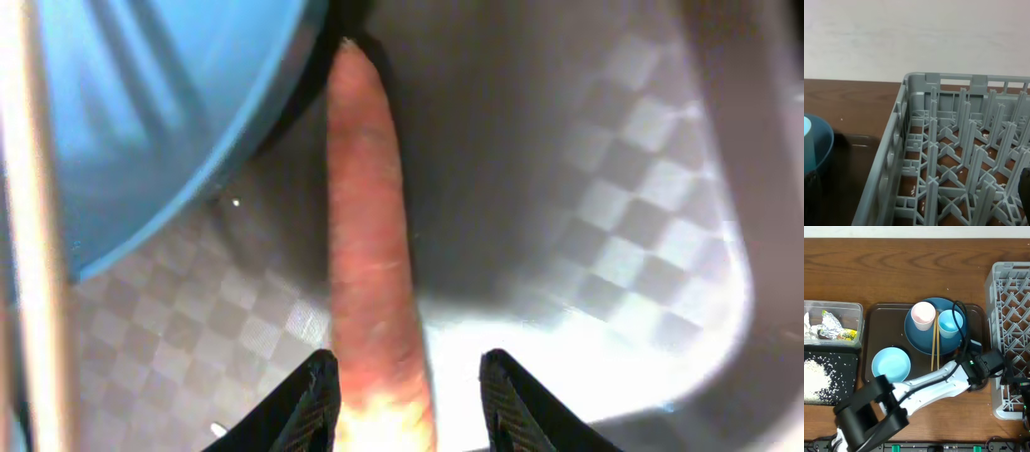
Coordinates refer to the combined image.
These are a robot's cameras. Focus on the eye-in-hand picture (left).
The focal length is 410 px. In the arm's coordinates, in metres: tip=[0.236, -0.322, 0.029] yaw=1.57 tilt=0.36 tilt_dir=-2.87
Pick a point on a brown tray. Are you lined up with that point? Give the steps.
Brown tray: at (590, 189)
Where the gripper would land: (403, 357)
Error right in the image ≈ 0.051 m
Error up in the image ≈ 0.043 m
Image right, in the arm's axes = (cos(yaw), sin(yaw)) = (cos(1.57), sin(1.57)) = (0.001, 1.000)
Image up, in the arm's axes = (-sin(yaw), cos(yaw)) = (-1.000, 0.001)
Move = error right × image right + error up × image up = 0.051 × (0.001, 1.000) + 0.043 × (-1.000, 0.001) = (-0.043, 0.051) m
New position = tip + move = (0.236, -0.322) + (-0.043, 0.051) = (0.193, -0.271) m
Distance to move = √((-0.043)² + 0.051²) = 0.067 m
Lined up (within 0.02 m)? 0.067 ≥ 0.02, so no
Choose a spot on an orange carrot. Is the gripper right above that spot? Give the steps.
Orange carrot: at (370, 226)
Where the gripper would land: (403, 357)
Error right in the image ≈ -0.009 m
Error up in the image ≈ 0.033 m
Image right, in the arm's axes = (cos(yaw), sin(yaw)) = (cos(1.57), sin(1.57)) = (0.001, 1.000)
Image up, in the arm's axes = (-sin(yaw), cos(yaw)) = (-1.000, 0.001)
Move = error right × image right + error up × image up = -0.009 × (0.001, 1.000) + 0.033 × (-1.000, 0.001) = (-0.033, -0.009) m
New position = tip + move = (0.236, -0.322) + (-0.033, -0.009) = (0.203, -0.331) m
Distance to move = √((-0.033)² + (-0.009)²) = 0.034 m
Lined up (within 0.02 m)? 0.034 ≥ 0.02, so no
